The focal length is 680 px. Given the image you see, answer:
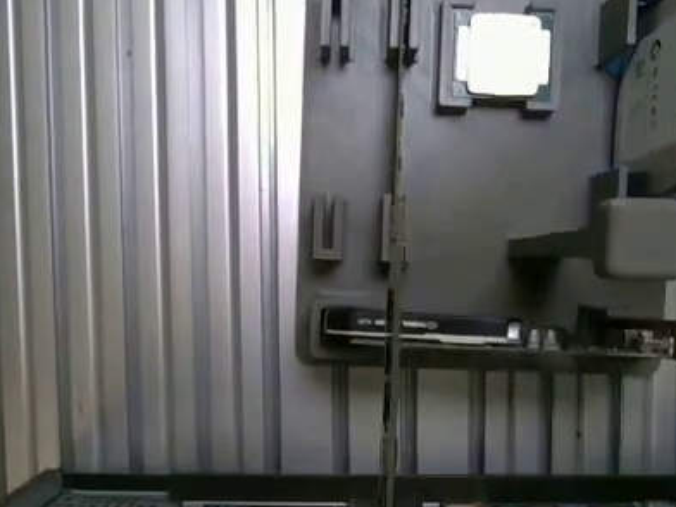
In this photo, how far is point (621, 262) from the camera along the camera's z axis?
243mm

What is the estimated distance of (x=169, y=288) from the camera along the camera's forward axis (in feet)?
1.258

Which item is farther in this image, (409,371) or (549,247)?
(409,371)

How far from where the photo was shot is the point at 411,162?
0.380m

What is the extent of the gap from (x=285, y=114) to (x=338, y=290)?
0.102 meters

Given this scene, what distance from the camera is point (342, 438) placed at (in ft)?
1.255

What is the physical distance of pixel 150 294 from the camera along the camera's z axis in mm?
383

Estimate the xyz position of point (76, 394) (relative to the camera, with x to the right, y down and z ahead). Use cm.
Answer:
(-15.0, 8.0, 38.0)

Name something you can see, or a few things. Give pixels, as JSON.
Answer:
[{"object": "ram", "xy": [392, 400]}]

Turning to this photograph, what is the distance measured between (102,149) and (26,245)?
0.070 meters

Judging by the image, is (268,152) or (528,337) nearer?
(528,337)

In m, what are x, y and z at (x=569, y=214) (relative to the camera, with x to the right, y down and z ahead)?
(0.128, -0.021, 0.381)

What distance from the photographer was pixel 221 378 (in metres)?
0.382

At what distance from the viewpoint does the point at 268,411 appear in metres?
0.382

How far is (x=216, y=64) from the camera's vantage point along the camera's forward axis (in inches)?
15.36

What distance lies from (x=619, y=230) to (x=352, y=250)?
0.162m

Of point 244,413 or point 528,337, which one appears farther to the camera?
point 244,413

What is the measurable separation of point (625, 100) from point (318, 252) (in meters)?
0.180
